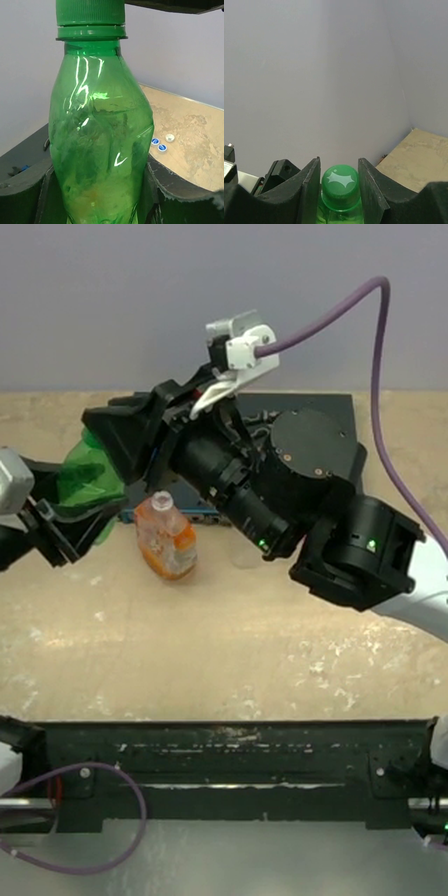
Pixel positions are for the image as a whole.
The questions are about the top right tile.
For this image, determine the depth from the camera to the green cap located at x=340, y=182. Approx. 13.3 centimetres
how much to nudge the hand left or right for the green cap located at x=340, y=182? 0.1 centimetres to the right
